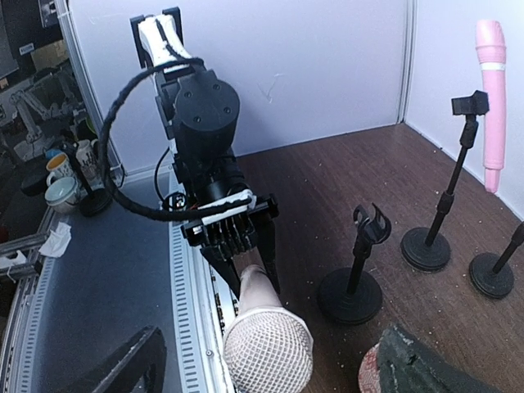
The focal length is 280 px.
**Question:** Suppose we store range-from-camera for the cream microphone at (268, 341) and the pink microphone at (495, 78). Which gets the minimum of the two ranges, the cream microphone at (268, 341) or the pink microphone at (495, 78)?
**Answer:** the cream microphone

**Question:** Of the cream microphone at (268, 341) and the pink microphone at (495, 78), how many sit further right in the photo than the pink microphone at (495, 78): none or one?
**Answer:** none

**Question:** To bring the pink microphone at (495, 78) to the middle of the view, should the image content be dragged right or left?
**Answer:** left

